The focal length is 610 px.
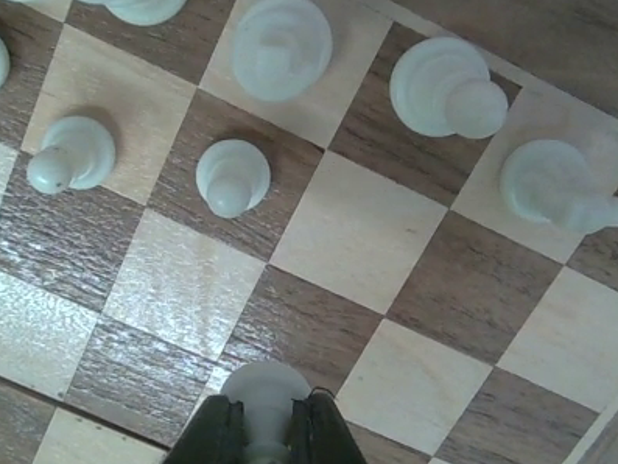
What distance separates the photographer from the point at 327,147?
13.3 cm

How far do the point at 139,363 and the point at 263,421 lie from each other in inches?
2.71

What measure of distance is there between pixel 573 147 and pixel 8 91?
122mm

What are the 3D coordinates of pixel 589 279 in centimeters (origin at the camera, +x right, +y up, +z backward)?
(6.4, -1.1, -14.5)

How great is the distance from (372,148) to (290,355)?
0.178ft

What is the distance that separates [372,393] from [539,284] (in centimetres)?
4.8

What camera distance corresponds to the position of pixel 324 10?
0.123 metres

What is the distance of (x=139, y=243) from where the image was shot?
5.46 inches

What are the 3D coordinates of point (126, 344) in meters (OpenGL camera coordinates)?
(-0.045, -0.028, -0.147)

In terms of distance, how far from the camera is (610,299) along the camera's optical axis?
14.8 centimetres

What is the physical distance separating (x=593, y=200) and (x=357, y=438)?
3.35 inches

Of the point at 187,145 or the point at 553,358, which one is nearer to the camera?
the point at 187,145

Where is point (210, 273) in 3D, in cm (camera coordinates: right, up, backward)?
(-2.3, -1.0, -14.2)

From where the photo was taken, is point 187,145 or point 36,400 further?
point 36,400

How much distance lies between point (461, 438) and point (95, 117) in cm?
11.9

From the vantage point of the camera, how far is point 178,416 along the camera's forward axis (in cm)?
15.5

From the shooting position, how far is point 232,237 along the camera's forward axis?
0.139m

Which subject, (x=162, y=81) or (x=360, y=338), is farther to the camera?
(x=360, y=338)

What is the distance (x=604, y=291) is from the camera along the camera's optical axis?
14.7 centimetres

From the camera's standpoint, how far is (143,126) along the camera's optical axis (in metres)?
0.130

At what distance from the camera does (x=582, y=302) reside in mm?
147
